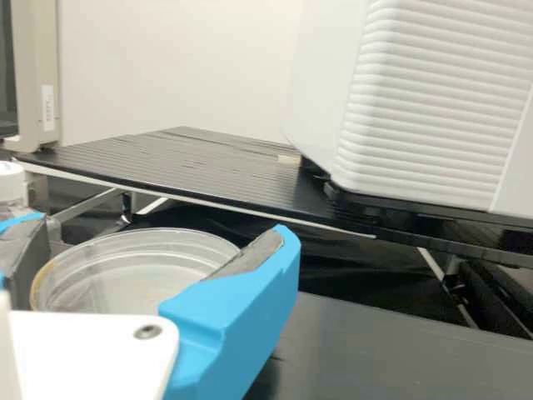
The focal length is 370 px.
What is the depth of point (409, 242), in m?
0.375
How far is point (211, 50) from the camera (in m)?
0.980
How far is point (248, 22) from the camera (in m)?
0.951
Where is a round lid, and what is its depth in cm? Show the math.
Position in the image: (12, 172)
Endpoints: (12, 162), (12, 200)
Size in pixels = 200 − 162 = 38 px
Actual size ≈ 3.7 cm
Depth = focal length × actual size ÷ size in pixels = 370 × 3.7 ÷ 38 = 36.0 cm
